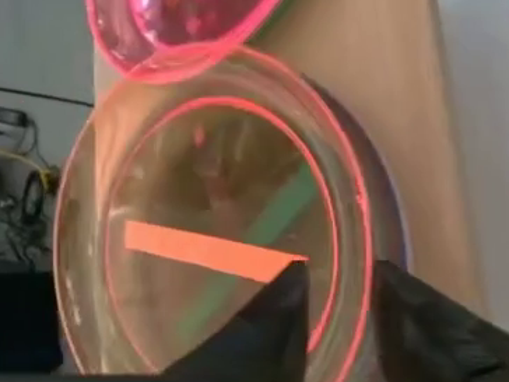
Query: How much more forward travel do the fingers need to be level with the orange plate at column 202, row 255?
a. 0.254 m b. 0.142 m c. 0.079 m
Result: c.
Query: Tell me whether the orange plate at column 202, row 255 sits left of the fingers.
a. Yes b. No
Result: a.
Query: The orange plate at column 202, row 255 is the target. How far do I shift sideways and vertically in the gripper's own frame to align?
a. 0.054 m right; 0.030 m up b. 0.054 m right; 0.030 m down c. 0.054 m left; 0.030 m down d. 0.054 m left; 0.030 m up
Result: c.
